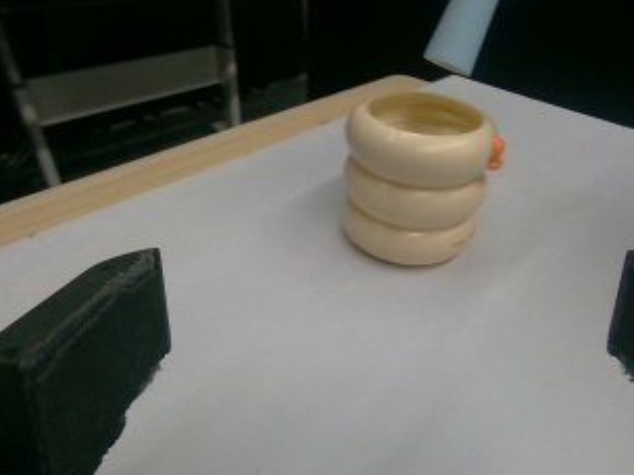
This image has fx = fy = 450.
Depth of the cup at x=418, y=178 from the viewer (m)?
The camera sees the cup at x=418, y=178 at a depth of 0.275 m.
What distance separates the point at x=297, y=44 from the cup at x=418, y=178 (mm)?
The point at x=297, y=44 and the cup at x=418, y=178 sit about 2220 mm from each other.
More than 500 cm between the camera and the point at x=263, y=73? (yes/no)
no
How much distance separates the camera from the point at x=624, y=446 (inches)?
The camera sees the point at x=624, y=446 at a depth of 8.6 in.
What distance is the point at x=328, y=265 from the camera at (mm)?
From the viewpoint of this photo, the point at x=328, y=265 is 326 mm away.
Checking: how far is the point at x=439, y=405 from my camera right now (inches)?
In camera coordinates, the point at x=439, y=405 has a depth of 9.3 in.
